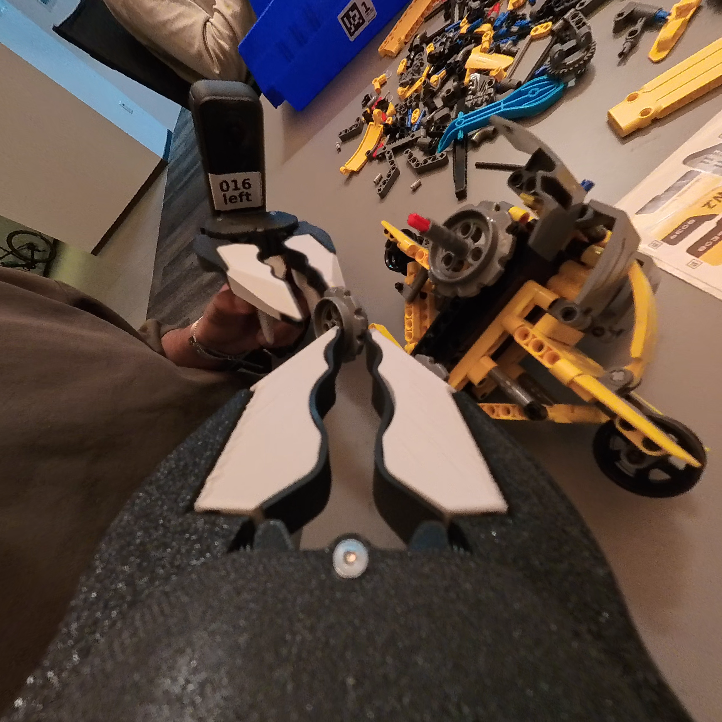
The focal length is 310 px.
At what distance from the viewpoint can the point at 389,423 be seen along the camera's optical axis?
3.57 inches

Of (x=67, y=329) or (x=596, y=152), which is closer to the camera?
(x=596, y=152)

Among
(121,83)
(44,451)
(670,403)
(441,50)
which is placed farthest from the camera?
(121,83)

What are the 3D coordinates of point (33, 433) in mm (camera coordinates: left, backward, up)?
(201, -188, -45)

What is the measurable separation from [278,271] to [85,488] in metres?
0.191

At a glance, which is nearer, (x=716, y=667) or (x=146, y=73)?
(x=716, y=667)

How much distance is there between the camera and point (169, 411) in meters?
0.258

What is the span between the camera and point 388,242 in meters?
0.221

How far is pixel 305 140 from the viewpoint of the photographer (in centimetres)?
43.2

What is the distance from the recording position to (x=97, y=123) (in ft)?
9.881

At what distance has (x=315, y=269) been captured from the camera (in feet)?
0.628

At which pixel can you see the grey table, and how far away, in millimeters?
(308, 183), 402 millimeters

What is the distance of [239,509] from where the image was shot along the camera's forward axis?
0.206ft

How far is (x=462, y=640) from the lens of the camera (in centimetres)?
4.3

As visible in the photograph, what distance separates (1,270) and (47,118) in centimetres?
422.9

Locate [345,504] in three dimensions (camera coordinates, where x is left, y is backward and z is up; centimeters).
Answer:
(1.3, -25.2, -11.7)

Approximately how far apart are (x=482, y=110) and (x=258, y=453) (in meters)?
0.318

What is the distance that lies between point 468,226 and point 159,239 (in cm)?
363.7
